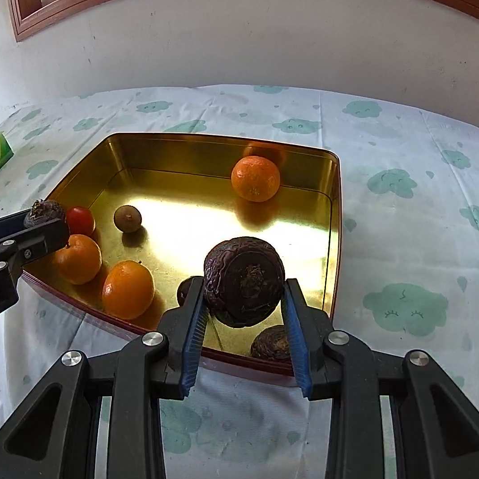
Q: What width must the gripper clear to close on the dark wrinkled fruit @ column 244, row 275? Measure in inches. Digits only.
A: 1.3
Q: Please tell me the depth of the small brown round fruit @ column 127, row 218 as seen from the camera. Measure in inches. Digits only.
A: 8.5
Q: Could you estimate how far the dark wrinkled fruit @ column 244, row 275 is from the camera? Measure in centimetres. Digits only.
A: 10.7
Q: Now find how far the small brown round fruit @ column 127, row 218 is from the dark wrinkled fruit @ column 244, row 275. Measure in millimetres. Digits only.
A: 149
